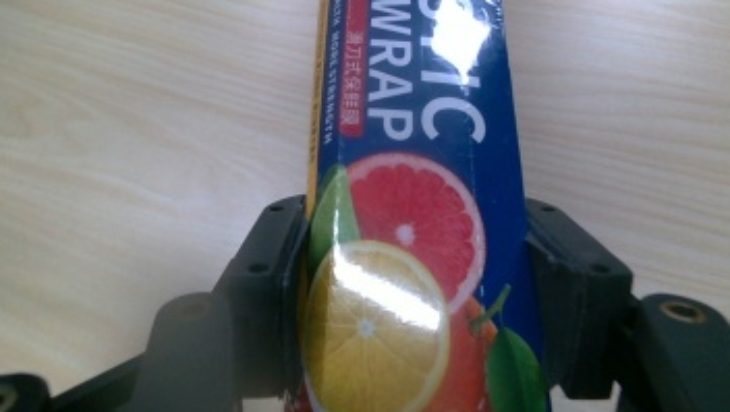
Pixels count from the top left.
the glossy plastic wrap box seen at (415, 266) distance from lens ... 77 millimeters
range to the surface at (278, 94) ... 255 millimeters
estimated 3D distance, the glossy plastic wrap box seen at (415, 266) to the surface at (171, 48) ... 263 millimeters
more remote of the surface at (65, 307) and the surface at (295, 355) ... the surface at (65, 307)
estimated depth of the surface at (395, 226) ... 80 millimeters
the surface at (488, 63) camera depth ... 95 millimeters
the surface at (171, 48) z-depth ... 279 millimeters
